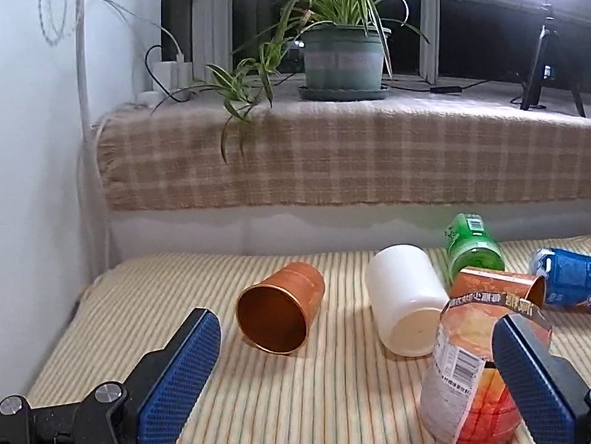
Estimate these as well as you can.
> The white cup at pixel x=407, y=295 doesn't move. Which way, right or left, does the copper cup at pixel x=277, y=309 need to travel in the image to reach it?
right
> Given a 0.03 metres finger opening, is the white cup at pixel x=407, y=295 too wide?
yes
